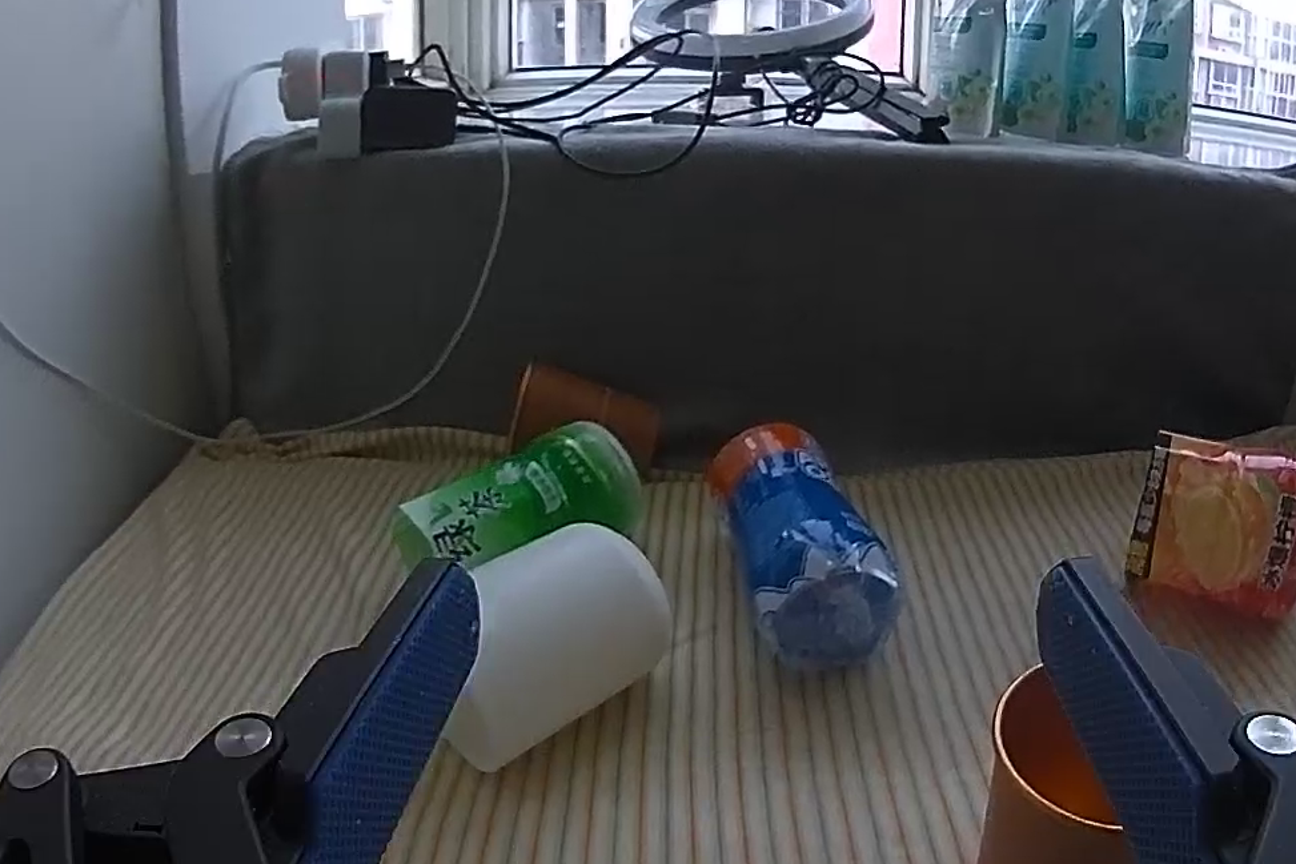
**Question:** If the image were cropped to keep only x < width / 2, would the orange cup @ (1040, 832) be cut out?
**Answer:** yes

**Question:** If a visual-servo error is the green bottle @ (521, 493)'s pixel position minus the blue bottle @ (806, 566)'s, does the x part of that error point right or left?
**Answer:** left

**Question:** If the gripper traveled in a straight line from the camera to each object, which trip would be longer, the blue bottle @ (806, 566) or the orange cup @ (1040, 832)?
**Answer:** the blue bottle

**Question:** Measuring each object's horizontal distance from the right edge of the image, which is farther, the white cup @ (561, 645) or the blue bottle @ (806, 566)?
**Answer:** the white cup

